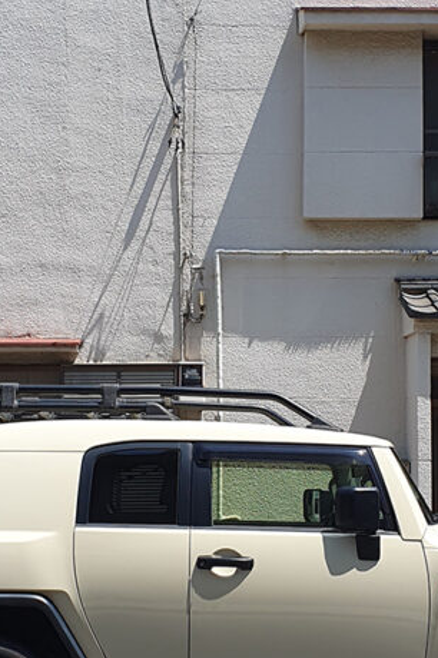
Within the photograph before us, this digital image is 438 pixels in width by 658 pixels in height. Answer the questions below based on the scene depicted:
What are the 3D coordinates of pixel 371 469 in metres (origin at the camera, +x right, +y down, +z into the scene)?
(0.81, 0.74, 7.87)

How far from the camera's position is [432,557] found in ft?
25.3

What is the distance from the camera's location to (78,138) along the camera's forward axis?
12.9 meters

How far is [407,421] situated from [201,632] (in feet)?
17.4

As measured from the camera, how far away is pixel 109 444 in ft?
25.8

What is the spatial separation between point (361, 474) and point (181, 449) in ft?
3.15

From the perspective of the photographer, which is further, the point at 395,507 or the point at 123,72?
the point at 123,72

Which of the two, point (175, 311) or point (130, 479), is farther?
point (175, 311)

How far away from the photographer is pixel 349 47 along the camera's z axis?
12.8 meters

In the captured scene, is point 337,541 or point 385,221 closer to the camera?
point 337,541

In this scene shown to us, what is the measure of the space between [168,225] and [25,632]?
18.7 feet

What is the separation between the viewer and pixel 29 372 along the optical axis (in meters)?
12.5

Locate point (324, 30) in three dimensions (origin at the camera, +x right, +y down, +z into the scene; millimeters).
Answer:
(909, -2579, 12740)

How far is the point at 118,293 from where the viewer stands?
1282 cm

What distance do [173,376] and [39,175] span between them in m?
2.10

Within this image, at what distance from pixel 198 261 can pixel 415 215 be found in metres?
1.92

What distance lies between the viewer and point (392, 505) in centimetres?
782

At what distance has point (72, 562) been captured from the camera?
762cm

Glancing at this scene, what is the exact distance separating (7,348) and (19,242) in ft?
3.86

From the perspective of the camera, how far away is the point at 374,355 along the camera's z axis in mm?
12732

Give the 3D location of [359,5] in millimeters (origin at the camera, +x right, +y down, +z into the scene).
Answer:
(1242, -2856, 12976)
